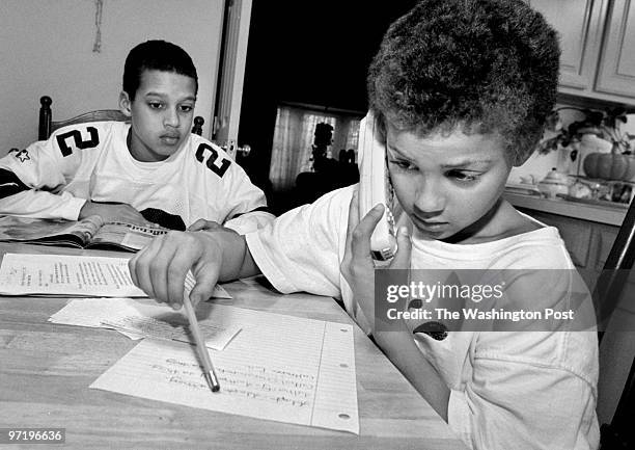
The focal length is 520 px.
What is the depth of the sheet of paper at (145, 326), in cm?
56.6
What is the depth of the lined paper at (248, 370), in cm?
44.9
